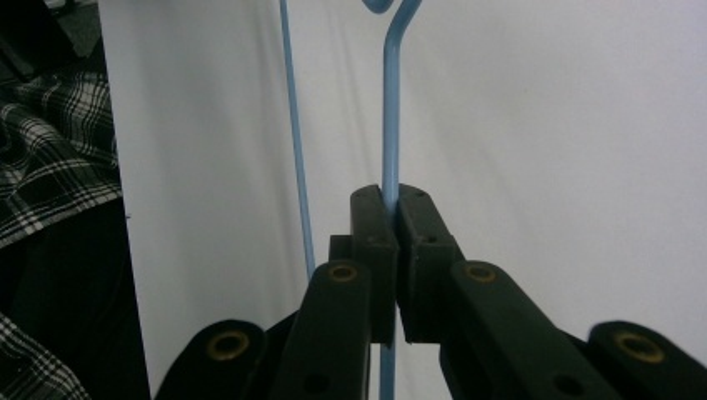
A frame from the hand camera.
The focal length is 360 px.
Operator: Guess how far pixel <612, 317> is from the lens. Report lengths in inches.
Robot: 9.0 in
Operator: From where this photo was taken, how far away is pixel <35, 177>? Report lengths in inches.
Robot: 10.4 in
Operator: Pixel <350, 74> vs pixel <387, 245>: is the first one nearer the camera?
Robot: nope
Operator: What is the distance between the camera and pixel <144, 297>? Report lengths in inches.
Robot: 9.0 in
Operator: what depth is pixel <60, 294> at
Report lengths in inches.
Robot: 10.1 in
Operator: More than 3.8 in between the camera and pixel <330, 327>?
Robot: nope
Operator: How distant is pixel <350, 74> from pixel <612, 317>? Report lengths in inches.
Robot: 9.5 in
